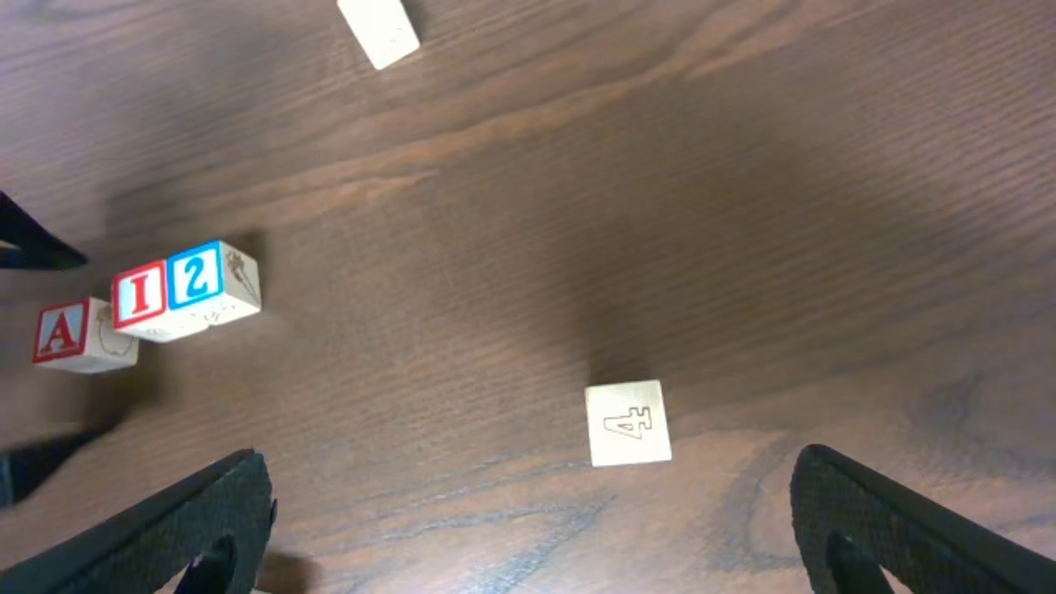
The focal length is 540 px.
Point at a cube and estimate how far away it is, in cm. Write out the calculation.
Location: (149, 320)
Edge pixels: (141, 265), (166, 340)
Size in the image = √((166 - 141)² + (340 - 265)²) = 79 px
True size ≈ 4.0 cm
Distance from the camera = focal length × true size / size in the image = 540 × 4.0 / 79 = 27.3 cm
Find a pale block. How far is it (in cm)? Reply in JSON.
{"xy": [398, 42], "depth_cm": 30.4}
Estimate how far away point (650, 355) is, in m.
0.240
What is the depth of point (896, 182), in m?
0.245
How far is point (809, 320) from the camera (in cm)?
23.3
